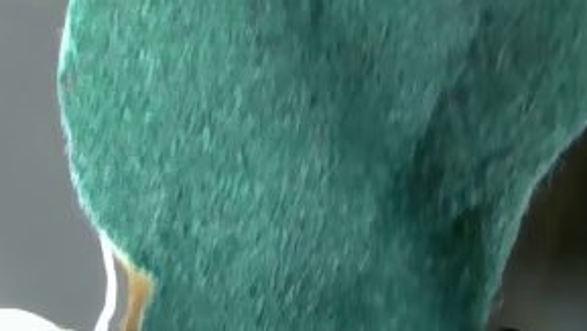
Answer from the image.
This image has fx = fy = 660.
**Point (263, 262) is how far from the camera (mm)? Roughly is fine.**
86 mm.

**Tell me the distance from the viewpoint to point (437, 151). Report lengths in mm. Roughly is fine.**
82 mm.

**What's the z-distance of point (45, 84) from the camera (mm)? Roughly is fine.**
105 mm.

